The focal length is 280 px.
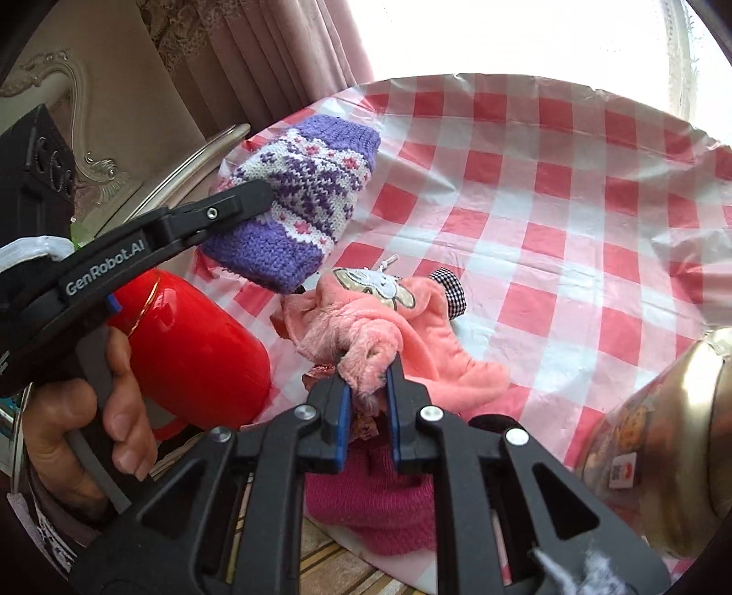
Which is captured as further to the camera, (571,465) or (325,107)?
(325,107)

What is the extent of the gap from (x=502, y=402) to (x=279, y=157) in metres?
0.246

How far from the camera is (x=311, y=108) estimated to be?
0.435m

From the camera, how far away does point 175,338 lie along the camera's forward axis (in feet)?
0.627

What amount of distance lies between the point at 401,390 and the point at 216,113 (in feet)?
2.418

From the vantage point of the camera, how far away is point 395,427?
7.7cm

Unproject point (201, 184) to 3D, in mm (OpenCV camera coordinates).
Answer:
(-306, -184, 422)

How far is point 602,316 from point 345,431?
0.285 metres

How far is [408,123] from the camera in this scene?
1.462ft

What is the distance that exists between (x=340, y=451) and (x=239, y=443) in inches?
1.19

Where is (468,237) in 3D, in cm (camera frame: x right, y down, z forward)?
(12.7, -6.2, 34.6)

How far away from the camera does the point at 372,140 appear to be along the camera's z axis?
6.70 inches

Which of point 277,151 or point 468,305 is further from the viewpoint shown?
point 468,305

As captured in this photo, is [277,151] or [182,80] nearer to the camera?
[277,151]

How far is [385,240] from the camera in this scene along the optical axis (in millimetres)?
389

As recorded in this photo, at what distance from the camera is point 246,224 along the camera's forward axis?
130 mm

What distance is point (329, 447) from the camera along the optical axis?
0.069 metres

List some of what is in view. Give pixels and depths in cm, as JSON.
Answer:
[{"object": "red-checked tablecloth", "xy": [571, 238], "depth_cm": 29.1}, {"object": "red jug", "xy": [192, 347], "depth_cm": 20.4}, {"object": "pink fleece garment", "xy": [389, 329], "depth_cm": 11.8}]
